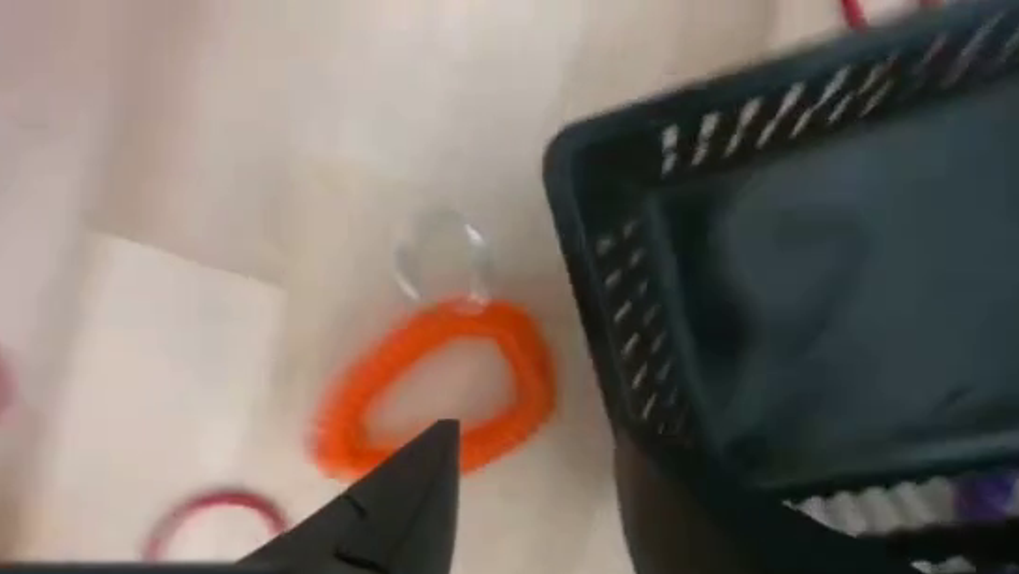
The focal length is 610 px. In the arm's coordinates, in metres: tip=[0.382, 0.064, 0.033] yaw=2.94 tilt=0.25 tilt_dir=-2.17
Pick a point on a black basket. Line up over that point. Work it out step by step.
Black basket: at (935, 105)
Going straight down, the gripper lands at: (516, 393)
Error right in the picture ≈ 0.088 m
Error up in the picture ≈ 0.068 m
Picture right, in the arm's axes = (cos(yaw), sin(yaw)) = (cos(2.94), sin(2.94)) = (-0.980, 0.200)
Picture up, in the arm's axes = (-sin(yaw), cos(yaw)) = (-0.200, -0.980)
Move = error right · picture right + error up · picture up = 0.088 · (-0.980, 0.200) + 0.068 · (-0.200, -0.980) = (-0.100, -0.049) m
Target = tip + move = (0.382, 0.064) + (-0.100, -0.049) = (0.282, 0.015) m
Length of the move = √((-0.100)² + (-0.049)²) = 0.111 m
Already lined up (within 0.02 m)? 0.111 ≥ 0.02, so no
